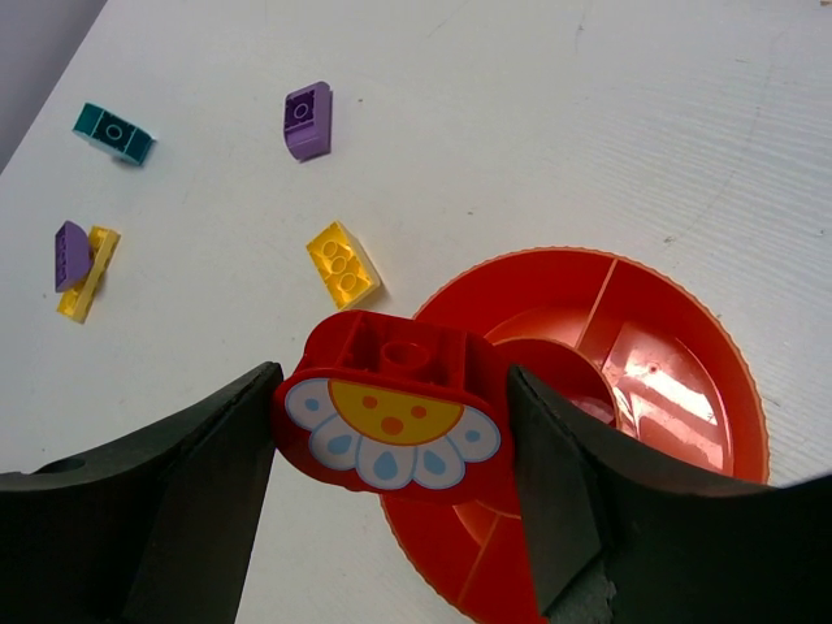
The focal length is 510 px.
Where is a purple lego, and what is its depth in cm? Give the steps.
Location: (307, 122)
Opposite edges: (306, 159), (309, 86)
Size in the image = sqrt((309 - 306)^2 + (159 - 86)^2) = 73 px
Physical size ≈ 5.8 cm
Distance from the camera = focal length * physical size / size in the image = 510 * 5.8 / 73 = 40.5 cm
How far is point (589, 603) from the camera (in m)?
0.079
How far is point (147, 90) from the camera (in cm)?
56.5
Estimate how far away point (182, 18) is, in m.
0.574
